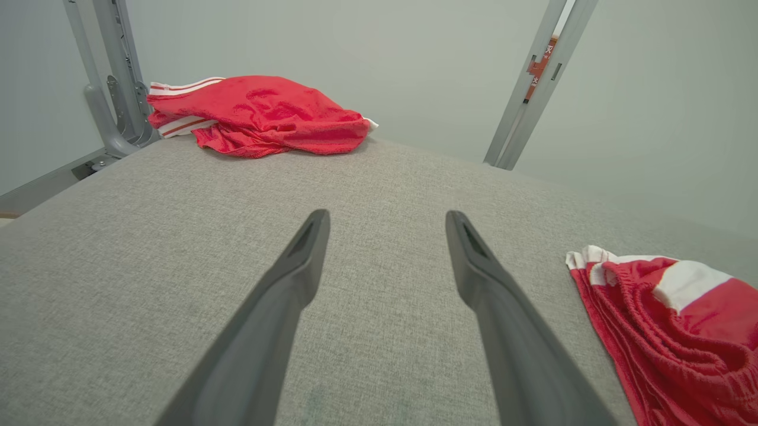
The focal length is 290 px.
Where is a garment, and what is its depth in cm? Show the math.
Pixel: (253, 116)
Opposite edges: (149, 120), (358, 113)
Span in the image = sqrt((358 - 149)**2 + (120 - 113)**2) = 209 px
Real span ~ 26.6 cm
Distance from the camera = focal length * real span / span in the image = 290 * 26.6 / 209 = 36.9 cm
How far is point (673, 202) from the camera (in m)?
0.687
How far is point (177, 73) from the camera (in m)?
0.759
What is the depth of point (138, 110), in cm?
81.3
